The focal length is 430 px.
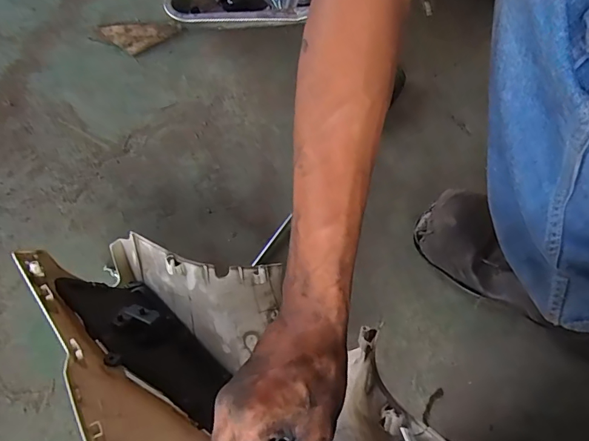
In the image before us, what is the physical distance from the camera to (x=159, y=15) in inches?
29.09

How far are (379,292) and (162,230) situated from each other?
0.938ft

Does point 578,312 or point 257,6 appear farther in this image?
point 257,6

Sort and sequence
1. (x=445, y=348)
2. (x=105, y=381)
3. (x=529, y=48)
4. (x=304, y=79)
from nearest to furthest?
(x=529, y=48)
(x=304, y=79)
(x=105, y=381)
(x=445, y=348)

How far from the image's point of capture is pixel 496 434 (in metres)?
0.47

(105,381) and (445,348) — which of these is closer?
(105,381)

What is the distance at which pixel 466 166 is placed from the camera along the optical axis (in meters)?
0.61

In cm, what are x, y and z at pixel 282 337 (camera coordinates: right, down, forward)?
(-0.8, 7.7, 28.1)

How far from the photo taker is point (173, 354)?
45.1 centimetres

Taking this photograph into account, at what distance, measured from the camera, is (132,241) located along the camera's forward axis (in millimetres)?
471

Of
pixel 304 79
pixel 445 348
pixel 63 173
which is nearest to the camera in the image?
pixel 304 79

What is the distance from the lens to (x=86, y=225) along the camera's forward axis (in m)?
0.54

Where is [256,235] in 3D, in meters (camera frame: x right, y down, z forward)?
(-0.049, 0.019, 0.547)

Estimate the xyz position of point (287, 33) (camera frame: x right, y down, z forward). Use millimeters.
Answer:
(-11, -285, 651)

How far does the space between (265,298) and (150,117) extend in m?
0.33

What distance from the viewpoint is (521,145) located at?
12.14 inches

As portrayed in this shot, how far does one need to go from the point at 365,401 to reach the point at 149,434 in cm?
19.8

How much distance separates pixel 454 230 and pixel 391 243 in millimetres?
98

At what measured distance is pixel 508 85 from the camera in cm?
28.1

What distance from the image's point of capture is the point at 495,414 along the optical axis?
48.4 cm

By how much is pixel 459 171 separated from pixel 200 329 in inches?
16.23

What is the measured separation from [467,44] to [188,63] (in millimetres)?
449

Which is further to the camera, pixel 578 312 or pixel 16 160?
pixel 16 160
